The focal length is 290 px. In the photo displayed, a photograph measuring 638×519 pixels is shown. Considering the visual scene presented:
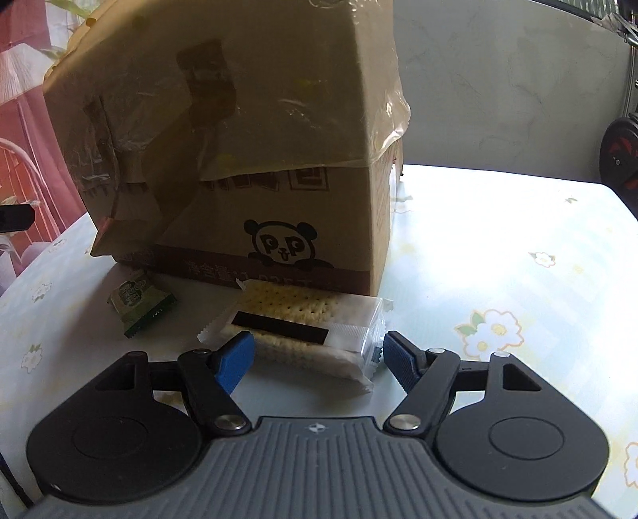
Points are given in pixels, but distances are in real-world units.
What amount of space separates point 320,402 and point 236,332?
0.06 meters

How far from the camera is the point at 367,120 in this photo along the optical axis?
0.11 meters

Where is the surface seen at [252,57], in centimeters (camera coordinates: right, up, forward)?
(-2.7, 8.8, 10.2)

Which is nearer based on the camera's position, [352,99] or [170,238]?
[352,99]

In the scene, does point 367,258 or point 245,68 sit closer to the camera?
point 245,68

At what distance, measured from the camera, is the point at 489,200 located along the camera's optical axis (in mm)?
273

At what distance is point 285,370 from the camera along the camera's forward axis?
165 mm

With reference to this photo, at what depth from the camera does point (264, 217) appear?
6.48 inches

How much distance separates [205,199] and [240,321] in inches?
3.02

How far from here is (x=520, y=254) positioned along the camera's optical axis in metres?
0.21

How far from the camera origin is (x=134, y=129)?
0.15 metres

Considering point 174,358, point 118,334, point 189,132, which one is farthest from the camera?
point 118,334

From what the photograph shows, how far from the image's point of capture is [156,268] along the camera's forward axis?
9.85 inches

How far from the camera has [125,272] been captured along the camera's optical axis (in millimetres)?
273

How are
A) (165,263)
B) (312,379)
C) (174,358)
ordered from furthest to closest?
(165,263) → (174,358) → (312,379)

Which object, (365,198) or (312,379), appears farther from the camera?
(312,379)

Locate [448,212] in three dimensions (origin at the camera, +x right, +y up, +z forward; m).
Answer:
(0.127, 0.050, 0.266)

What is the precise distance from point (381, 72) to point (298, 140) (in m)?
0.06

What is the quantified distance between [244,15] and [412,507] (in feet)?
0.52

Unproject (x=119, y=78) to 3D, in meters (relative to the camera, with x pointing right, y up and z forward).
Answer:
(-0.117, 0.110, 0.122)

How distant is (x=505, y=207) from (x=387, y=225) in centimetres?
15.8

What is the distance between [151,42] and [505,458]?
7.97 inches

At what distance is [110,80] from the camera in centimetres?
12.4
